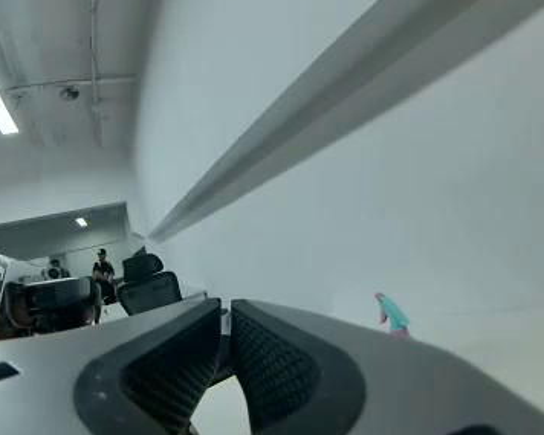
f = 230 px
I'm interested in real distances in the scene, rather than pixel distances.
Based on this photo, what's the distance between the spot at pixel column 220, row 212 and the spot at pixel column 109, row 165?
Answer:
2.67 meters
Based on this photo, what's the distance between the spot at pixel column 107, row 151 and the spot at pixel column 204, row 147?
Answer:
2.93 meters
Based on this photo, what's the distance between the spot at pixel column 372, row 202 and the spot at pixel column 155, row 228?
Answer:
2.27 meters
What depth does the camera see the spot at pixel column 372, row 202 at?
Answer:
0.63 meters
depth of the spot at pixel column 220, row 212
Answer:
1.33 meters
